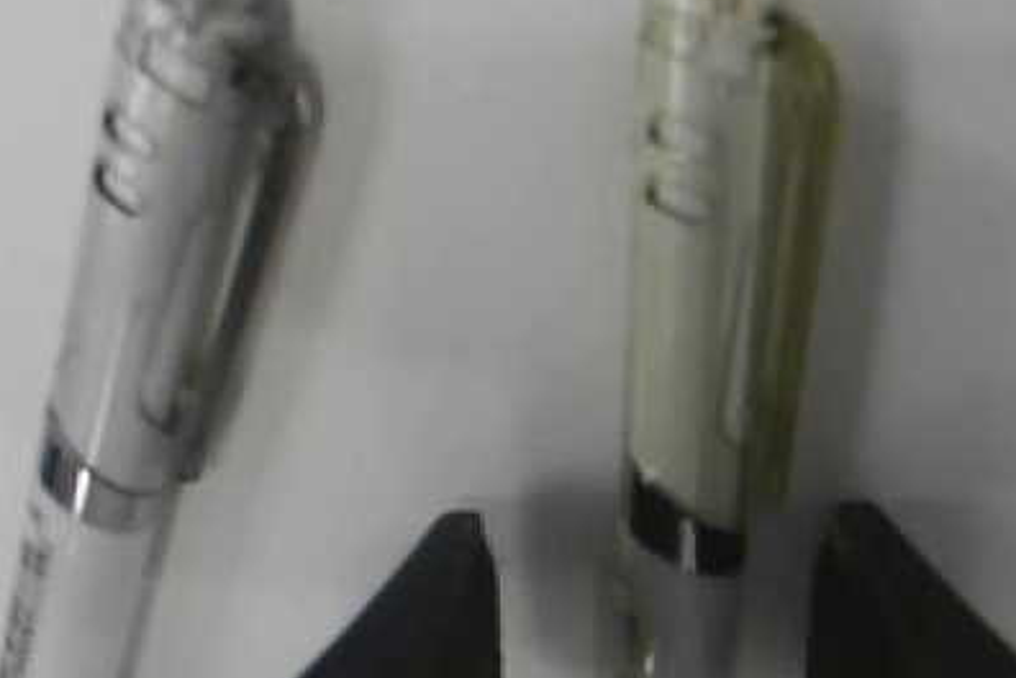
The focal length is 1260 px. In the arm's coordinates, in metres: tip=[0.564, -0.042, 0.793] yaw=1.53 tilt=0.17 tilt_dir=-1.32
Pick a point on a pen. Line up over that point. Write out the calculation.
Pen: at (737, 78)
Going straight down, the gripper lands at: (647, 545)
Gap right in the image ≈ 0.007 m
Gap up in the image ≈ 0.047 m
Image right, in the arm's axes = (cos(yaw), sin(yaw)) = (cos(1.53), sin(1.53)) = (0.041, 0.999)
Image up, in the arm's axes = (-sin(yaw), cos(yaw)) = (-0.999, 0.041)
Move = gap right × image right + gap up × image up = 0.007 × (0.041, 0.999) + 0.047 × (-0.999, 0.041) = (-0.047, 0.009) m
Goal = tip + move = (0.564, -0.042) + (-0.047, 0.009) = (0.517, -0.033) m
Distance to move = √((-0.047)² + 0.009²) = 0.048 m
Already lined up (within 0.02 m)? 0.048 ≥ 0.02, so no
